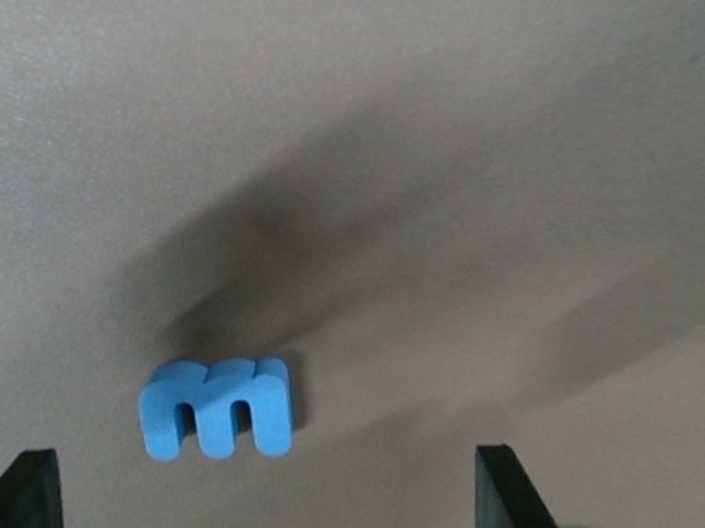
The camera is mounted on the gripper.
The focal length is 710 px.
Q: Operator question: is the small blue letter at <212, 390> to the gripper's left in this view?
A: yes
